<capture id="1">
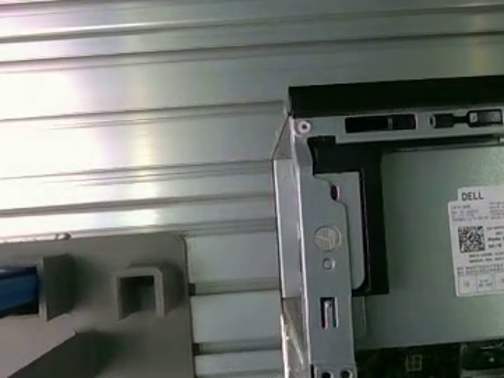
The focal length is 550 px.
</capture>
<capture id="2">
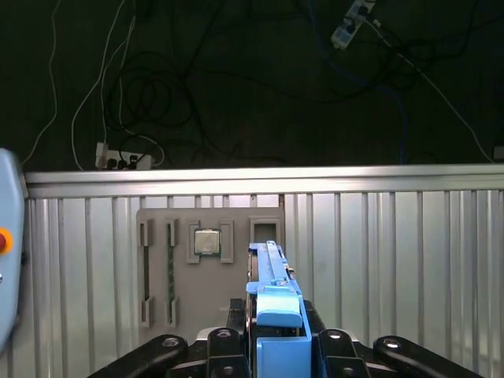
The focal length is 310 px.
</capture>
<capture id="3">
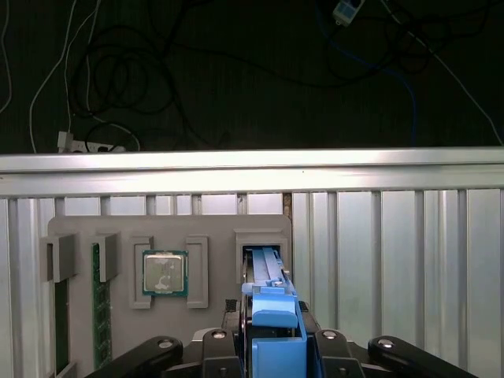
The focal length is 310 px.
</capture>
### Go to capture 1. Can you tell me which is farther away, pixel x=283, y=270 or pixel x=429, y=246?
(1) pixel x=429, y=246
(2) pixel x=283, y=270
(2) pixel x=283, y=270

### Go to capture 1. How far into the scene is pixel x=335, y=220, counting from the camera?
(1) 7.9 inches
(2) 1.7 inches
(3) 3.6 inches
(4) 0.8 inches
(1) 7.9 inches

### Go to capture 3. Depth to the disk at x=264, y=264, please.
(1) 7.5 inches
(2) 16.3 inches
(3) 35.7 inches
(1) 7.5 inches

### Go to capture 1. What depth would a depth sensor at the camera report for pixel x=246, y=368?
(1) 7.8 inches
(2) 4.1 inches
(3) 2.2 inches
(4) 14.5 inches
(4) 14.5 inches

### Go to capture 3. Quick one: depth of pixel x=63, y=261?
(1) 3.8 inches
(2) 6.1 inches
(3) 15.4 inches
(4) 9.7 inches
(4) 9.7 inches

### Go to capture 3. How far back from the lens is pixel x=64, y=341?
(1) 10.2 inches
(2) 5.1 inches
(1) 10.2 inches

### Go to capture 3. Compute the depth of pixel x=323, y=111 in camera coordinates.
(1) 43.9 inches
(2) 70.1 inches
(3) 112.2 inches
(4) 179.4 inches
(1) 43.9 inches

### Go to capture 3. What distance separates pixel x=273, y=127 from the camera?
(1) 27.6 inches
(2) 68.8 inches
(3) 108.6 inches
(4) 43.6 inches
(4) 43.6 inches

